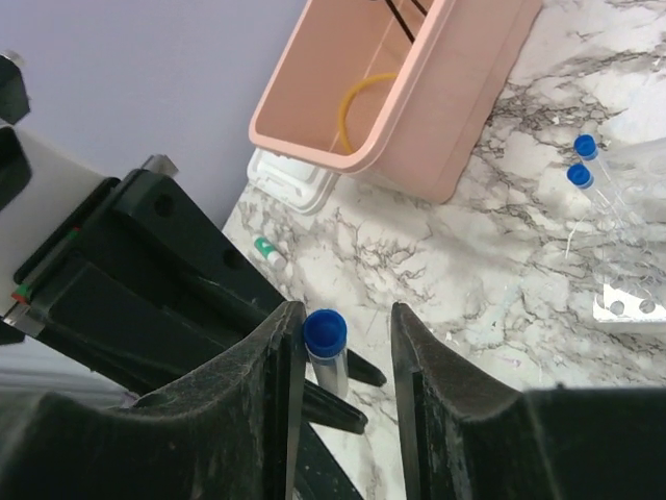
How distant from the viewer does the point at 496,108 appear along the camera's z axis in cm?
45.3

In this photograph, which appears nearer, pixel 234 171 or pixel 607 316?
pixel 607 316

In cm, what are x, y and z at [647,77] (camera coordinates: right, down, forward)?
(26.0, -14.3, 35.3)

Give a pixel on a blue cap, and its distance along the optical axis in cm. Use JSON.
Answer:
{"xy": [325, 333], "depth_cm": 13.2}

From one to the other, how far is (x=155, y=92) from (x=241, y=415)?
0.724 meters

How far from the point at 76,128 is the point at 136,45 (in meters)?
0.146

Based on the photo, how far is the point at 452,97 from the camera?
0.393 meters

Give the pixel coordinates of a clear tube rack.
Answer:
[662,234]

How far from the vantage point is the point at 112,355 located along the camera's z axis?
0.524 feet

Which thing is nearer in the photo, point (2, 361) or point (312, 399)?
point (312, 399)

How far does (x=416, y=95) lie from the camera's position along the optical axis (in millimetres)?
360

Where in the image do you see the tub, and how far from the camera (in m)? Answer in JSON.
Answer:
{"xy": [441, 115], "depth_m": 0.393}

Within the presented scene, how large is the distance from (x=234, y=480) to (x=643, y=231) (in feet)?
1.177

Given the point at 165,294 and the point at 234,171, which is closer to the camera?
the point at 165,294

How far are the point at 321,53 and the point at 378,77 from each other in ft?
0.252

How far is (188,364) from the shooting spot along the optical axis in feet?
0.542

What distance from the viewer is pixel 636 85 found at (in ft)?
1.172

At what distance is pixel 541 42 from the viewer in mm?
438

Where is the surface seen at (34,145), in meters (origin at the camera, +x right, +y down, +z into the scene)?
(-0.098, -0.035, 0.156)

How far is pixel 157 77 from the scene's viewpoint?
0.690 m
